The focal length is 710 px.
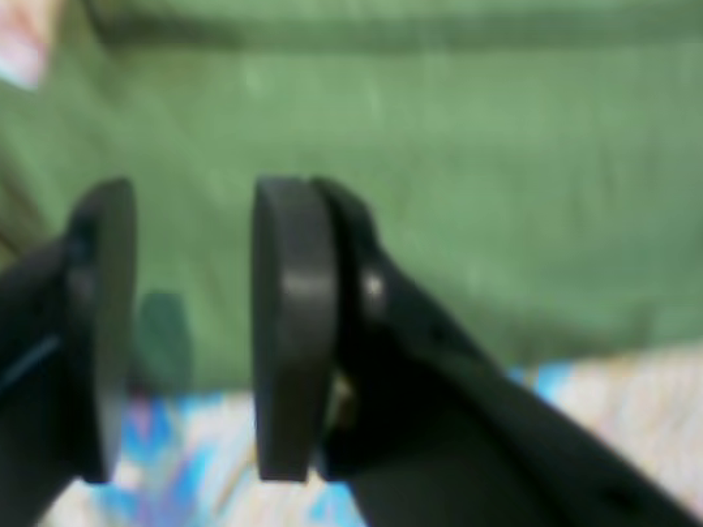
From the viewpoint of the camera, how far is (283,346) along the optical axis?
3.59 inches

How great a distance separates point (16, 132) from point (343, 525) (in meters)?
0.158

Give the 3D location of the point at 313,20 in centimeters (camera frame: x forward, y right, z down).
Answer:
(24.0, -1.4, -8.2)

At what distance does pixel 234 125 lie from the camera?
0.749 ft

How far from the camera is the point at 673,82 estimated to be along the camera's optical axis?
0.278m

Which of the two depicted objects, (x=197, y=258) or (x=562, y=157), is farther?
(x=562, y=157)

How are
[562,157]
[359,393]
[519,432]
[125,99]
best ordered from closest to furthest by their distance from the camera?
[519,432]
[359,393]
[125,99]
[562,157]

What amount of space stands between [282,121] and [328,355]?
155 mm

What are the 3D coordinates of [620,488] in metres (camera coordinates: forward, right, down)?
(0.068, 0.023, 0.020)

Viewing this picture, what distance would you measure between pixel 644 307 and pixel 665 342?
0.054 ft

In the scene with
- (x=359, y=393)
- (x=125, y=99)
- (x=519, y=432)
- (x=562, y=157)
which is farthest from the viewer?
(x=562, y=157)

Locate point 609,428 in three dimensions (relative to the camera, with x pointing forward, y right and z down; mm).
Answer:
(267, 87, 57)

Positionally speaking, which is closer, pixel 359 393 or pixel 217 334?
pixel 359 393

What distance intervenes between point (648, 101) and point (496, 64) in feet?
0.195

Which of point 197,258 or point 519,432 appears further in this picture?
point 197,258

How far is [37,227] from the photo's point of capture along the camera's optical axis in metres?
0.196

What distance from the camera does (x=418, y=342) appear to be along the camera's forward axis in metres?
0.086

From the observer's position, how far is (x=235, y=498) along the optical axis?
21.5 centimetres

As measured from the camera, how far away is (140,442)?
206 mm

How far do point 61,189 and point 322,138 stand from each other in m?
0.086

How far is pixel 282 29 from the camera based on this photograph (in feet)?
0.774

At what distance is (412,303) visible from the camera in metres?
0.093

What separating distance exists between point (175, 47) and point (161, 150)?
3.4 centimetres
